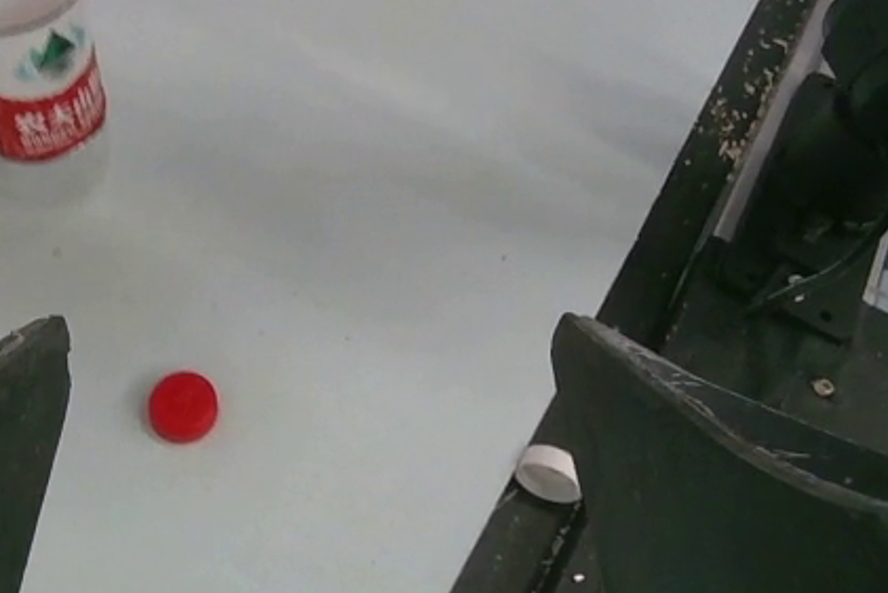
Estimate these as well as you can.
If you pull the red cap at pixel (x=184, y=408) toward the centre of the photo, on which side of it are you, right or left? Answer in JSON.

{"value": "right"}

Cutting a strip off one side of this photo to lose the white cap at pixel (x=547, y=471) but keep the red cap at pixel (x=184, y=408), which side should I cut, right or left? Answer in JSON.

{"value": "right"}

